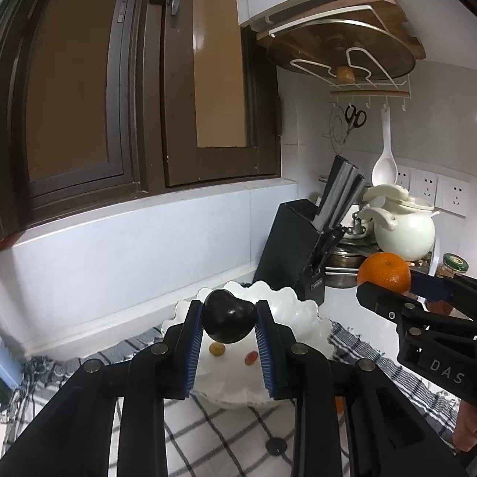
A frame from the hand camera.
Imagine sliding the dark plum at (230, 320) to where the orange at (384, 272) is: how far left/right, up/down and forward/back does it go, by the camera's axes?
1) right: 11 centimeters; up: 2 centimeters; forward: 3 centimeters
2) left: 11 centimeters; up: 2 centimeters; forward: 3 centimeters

1)

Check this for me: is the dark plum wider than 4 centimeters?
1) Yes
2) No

2)

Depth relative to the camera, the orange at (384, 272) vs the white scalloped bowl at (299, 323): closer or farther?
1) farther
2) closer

2)

